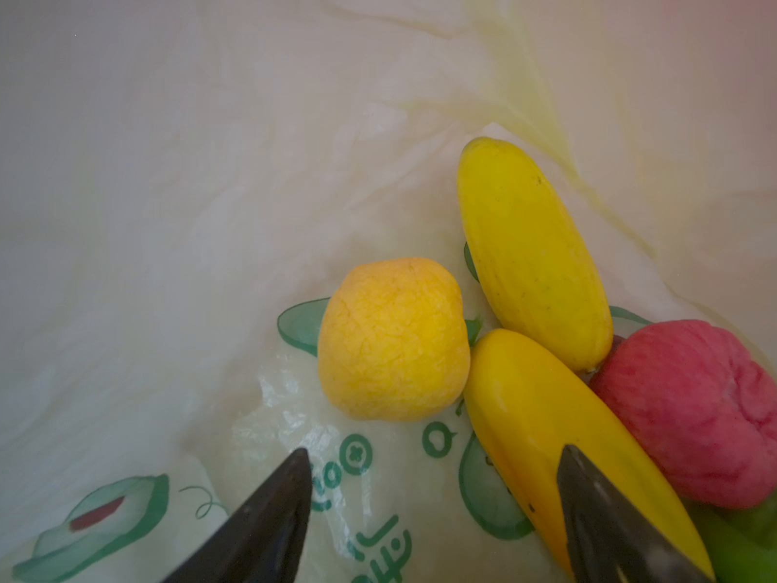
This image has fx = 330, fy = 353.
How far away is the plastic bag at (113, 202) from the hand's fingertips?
213 millimetres
